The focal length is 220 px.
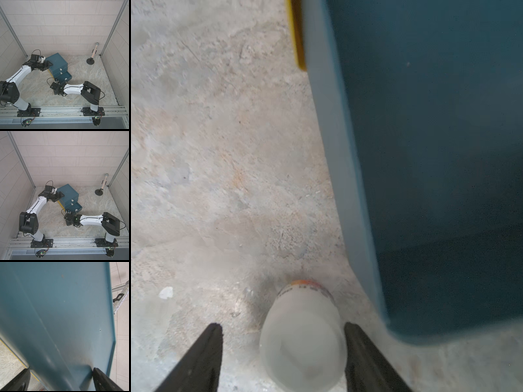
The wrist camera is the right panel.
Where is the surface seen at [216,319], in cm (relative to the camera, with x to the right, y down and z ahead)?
(-6.2, 6.4, 11.1)

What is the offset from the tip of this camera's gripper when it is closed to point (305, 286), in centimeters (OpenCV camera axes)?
(0.7, -1.4, 1.1)

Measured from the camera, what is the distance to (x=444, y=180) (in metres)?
0.119

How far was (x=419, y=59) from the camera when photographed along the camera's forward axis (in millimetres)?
118

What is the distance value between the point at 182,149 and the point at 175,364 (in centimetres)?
11.6

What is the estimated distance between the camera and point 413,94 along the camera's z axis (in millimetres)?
119

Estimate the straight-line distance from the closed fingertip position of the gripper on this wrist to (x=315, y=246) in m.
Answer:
0.040

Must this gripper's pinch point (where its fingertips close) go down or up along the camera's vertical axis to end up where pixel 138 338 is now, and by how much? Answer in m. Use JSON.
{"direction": "down", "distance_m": 0.025}

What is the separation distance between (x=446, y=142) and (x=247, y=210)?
104 mm

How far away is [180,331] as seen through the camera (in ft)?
0.360

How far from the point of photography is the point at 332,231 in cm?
11.7

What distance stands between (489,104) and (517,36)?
29 mm

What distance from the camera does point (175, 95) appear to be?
0.384ft

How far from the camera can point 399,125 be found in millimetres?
118

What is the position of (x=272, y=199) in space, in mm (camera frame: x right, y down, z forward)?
(-30, 2, 116)

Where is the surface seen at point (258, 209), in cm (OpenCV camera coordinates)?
(-3.8, 0.7, 11.6)

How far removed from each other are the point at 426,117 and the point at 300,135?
61mm

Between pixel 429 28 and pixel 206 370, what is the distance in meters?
0.164

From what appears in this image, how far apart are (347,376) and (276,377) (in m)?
0.028

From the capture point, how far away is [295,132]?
0.119m

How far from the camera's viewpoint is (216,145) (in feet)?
0.382

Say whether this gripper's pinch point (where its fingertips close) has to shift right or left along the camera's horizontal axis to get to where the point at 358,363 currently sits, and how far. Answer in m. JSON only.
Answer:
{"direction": "right", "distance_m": 0.029}
